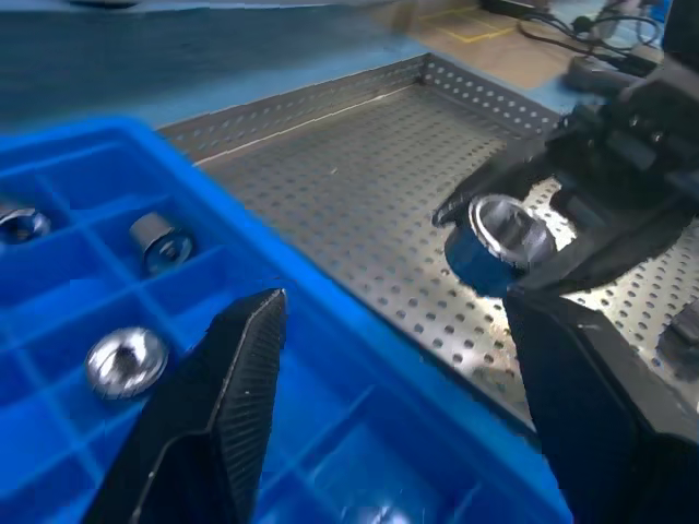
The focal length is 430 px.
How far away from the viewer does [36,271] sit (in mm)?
216

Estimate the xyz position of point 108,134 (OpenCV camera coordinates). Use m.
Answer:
(-0.152, -0.082, 0.268)

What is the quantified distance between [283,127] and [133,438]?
392 millimetres

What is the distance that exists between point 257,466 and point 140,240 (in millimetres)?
191

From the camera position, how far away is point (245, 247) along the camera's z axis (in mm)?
221

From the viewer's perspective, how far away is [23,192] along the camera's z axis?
241 mm

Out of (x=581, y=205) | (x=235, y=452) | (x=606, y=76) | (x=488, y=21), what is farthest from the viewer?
(x=488, y=21)

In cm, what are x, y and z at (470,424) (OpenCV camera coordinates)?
(4.7, 6.2, 16.4)

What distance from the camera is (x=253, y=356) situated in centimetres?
7.7

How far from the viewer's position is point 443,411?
0.17m

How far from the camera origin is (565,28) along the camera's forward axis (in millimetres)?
890

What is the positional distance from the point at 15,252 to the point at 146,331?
0.265 ft

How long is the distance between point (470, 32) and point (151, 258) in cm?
80.3

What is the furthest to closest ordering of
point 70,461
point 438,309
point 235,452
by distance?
point 438,309 > point 70,461 > point 235,452

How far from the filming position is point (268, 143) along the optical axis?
39.0 centimetres

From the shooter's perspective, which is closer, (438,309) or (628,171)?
(628,171)

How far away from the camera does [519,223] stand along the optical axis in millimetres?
171

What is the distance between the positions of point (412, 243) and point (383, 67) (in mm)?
295

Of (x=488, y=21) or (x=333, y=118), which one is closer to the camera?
(x=333, y=118)

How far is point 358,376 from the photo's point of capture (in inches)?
7.63

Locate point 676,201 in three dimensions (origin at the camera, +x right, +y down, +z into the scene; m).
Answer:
(0.121, -0.023, 0.155)

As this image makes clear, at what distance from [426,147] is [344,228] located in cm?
17.6

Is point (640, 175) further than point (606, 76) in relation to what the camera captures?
No
